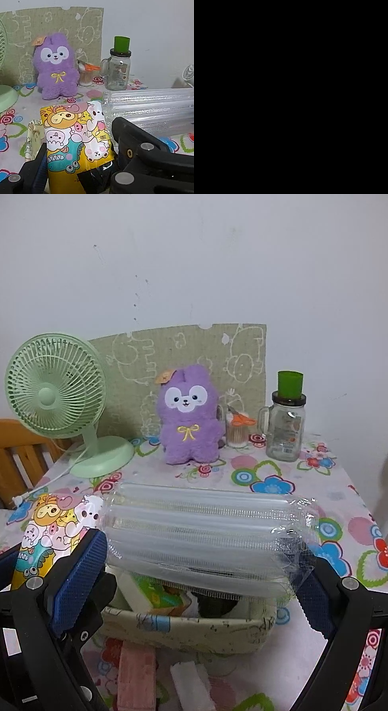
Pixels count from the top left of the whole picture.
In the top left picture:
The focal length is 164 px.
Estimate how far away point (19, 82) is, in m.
0.602
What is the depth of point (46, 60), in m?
0.488
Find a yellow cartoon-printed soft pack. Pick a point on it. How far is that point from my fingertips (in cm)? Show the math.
Where the fingertips would meet: pixel (83, 147), depth ≈ 13.1 cm
Yellow cartoon-printed soft pack: pixel (76, 140), depth ≈ 10.7 cm
Forward = object depth - fingertip depth = 10.7 - 13.1 = -2.4 cm
Right of the fingertips ≈ -0.5 cm
Down from the fingertips ≈ -1.1 cm
Total distance = √(forward² + right² + down²) = √((-2.4)² + (-0.5)² + (-1.1)²) = 2.7 cm
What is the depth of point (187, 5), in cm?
56.9
